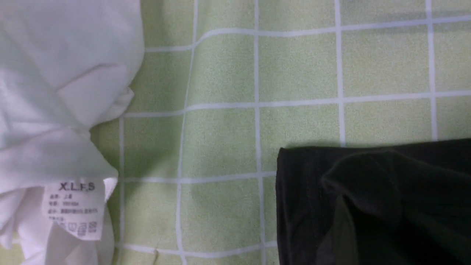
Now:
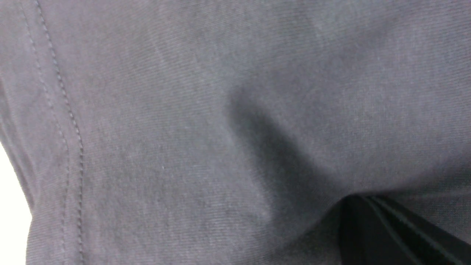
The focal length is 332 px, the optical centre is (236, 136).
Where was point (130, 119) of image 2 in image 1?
out of view
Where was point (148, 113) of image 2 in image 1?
out of view
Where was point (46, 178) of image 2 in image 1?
out of view
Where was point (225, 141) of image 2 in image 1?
out of view
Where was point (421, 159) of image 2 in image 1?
out of view
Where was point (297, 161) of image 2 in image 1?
out of view
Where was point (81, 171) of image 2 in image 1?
out of view
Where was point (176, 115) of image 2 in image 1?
out of view
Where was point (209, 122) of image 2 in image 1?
out of view
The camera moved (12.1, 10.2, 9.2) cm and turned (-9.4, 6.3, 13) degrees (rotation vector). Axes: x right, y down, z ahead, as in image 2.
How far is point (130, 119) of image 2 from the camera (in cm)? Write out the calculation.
Match in image 1: out of view, so can't triangulate
Depth by eye ≈ 10.7 cm
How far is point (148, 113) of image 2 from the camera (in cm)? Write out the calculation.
Match in image 1: out of view, so can't triangulate
Depth by eye ≈ 10.6 cm
